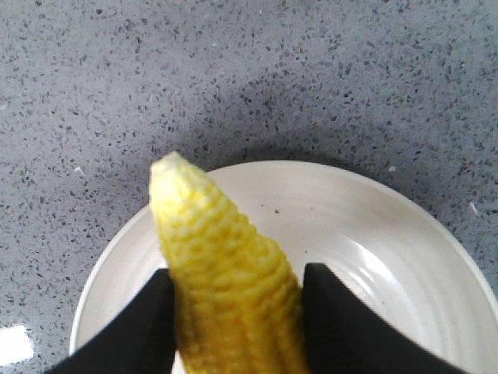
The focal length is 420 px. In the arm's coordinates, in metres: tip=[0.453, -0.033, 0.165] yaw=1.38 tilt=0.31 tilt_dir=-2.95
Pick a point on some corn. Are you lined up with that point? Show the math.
Corn: pixel (238, 306)
Where the gripper would land: (240, 293)
Gap right in the image ≈ 0.002 m
Gap up in the image ≈ 0.002 m
Image right, in the arm's axes = (cos(yaw), sin(yaw)) = (cos(1.38), sin(1.38)) = (0.190, 0.982)
Image up, in the arm's axes = (-sin(yaw), cos(yaw)) = (-0.982, 0.190)
Move = gap right · image right + gap up · image up = 0.002 · (0.190, 0.982) + 0.002 · (-0.982, 0.190) = (-0.002, 0.002) m
New position = tip + move = (0.453, -0.033) + (-0.002, 0.002) = (0.451, -0.031) m
Length of the move = √((-0.002)² + 0.002²) = 0.003 m
Lined up (within 0.02 m)? 0.003 < 0.02, so yes
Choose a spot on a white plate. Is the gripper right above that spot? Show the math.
White plate: pixel (328, 214)
Where the gripper would land: (240, 293)
Gap right in the image ≈ 0.034 m
Gap up in the image ≈ 0.011 m
Image right, in the arm's axes = (cos(yaw), sin(yaw)) = (cos(1.38), sin(1.38)) = (0.190, 0.982)
Image up, in the arm's axes = (-sin(yaw), cos(yaw)) = (-0.982, 0.190)
Move = gap right · image right + gap up · image up = 0.034 · (0.190, 0.982) + 0.011 · (-0.982, 0.190) = (-0.004, 0.035) m
New position = tip + move = (0.453, -0.033) + (-0.004, 0.035) = (0.449, 0.002) m
Length of the move = √((-0.004)² + 0.035²) = 0.035 m
Lined up (within 0.02 m)? 0.035 ≥ 0.02, so no
